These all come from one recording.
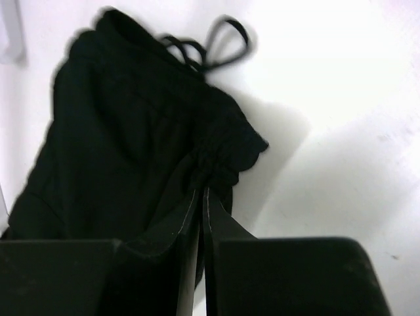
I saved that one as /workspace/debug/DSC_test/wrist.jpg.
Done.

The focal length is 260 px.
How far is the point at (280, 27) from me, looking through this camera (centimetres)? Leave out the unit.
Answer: 20.6
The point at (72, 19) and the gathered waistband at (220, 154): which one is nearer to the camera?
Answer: gathered waistband at (220, 154)
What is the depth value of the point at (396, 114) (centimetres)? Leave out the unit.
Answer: 18.9
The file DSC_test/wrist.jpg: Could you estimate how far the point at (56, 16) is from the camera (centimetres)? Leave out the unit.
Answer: 29.8
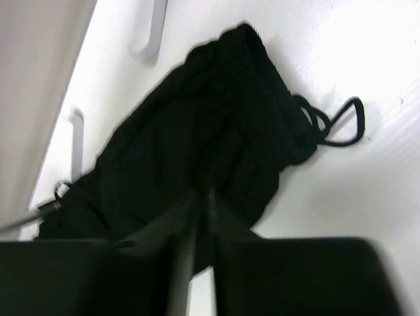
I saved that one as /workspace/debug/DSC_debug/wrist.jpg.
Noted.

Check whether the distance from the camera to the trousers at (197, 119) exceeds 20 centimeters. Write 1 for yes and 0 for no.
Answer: 1
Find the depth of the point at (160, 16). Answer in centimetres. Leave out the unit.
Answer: 30.8
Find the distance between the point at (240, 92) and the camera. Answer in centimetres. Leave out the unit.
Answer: 22.4
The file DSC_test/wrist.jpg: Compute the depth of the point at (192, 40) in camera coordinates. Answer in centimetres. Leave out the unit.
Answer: 23.4
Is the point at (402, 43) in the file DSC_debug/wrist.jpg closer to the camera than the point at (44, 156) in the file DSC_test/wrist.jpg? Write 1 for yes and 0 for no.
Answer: 1
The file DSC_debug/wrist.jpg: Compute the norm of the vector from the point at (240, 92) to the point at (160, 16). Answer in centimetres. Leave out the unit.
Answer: 16.6
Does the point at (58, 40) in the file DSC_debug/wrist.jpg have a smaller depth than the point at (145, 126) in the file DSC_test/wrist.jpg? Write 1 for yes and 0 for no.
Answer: 0
